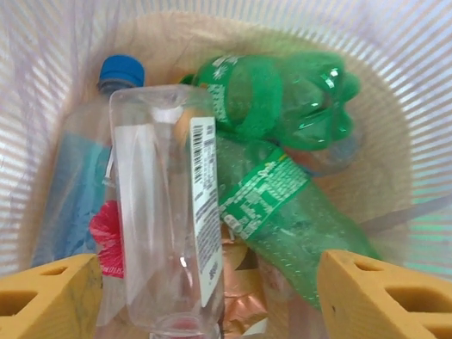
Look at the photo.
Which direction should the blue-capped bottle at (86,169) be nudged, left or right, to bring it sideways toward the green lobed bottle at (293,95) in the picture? Right
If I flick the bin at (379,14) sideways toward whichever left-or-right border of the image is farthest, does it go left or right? Left
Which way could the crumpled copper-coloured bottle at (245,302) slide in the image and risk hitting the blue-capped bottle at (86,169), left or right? Left
